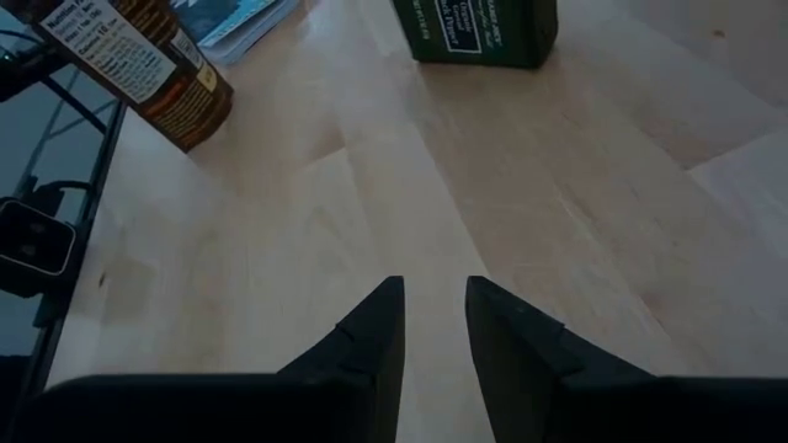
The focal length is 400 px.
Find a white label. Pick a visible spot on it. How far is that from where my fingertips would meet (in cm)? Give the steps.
Where the fingertips would meet: pixel (436, 291), depth ≈ 10.9 cm
White label: pixel (86, 23), depth ≈ 23.3 cm
Forward = object depth − fingertip depth = 23.3 − 10.9 = 12.4 cm
Right of the fingertips ≈ -19.4 cm
Down from the fingertips ≈ -13.6 cm
Total distance = √(forward² + right² + down²) = √(12.4² + (-19.4)² + (-13.6)²) = 26.7 cm
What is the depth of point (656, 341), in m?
0.128
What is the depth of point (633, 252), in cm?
14.6
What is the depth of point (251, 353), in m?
0.183
